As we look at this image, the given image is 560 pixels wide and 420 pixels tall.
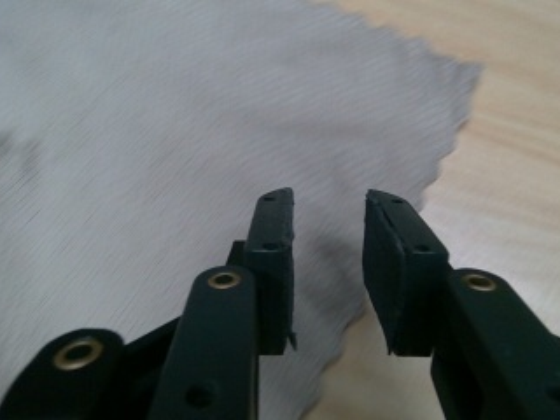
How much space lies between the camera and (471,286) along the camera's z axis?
0.068m

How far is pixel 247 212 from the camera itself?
128mm

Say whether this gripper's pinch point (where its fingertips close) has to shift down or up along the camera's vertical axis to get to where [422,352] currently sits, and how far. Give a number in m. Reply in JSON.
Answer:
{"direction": "down", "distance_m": 0.022}

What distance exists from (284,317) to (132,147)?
9.5 centimetres

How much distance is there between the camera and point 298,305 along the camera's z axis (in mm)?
116

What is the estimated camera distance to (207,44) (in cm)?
15.9

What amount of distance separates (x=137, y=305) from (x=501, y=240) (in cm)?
11.7

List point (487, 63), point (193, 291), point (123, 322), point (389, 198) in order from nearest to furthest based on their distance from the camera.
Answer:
point (193, 291), point (389, 198), point (123, 322), point (487, 63)

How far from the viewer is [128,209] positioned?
131mm

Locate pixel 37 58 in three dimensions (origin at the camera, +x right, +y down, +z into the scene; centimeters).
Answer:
(-9.9, -6.2, 16.0)

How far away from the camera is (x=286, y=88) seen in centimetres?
14.8

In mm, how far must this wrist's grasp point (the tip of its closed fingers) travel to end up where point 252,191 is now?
33

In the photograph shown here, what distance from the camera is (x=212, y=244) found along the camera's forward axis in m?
0.125

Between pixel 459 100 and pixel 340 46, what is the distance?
52 mm

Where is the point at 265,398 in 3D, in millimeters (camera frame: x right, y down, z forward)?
(-4, 53, 106)

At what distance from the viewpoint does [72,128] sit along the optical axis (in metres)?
0.145

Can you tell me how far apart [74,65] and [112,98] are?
0.026 metres

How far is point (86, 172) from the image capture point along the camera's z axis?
138 mm

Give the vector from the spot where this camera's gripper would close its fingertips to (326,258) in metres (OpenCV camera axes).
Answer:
(0.000, 0.009, 0.009)

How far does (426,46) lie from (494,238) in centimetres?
8.4

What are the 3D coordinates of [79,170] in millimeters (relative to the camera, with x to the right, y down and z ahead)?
(-71, -14, 138)

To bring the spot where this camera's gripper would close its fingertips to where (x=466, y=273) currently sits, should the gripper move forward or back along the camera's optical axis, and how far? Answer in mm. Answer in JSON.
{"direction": "back", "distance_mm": 41}

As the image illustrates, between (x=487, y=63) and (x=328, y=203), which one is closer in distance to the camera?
(x=328, y=203)

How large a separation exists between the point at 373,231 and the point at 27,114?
139 millimetres

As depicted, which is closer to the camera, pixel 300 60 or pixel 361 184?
pixel 361 184

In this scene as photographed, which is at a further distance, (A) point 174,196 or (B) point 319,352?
(A) point 174,196

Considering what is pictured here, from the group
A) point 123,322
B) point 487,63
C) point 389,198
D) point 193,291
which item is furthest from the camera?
point 487,63
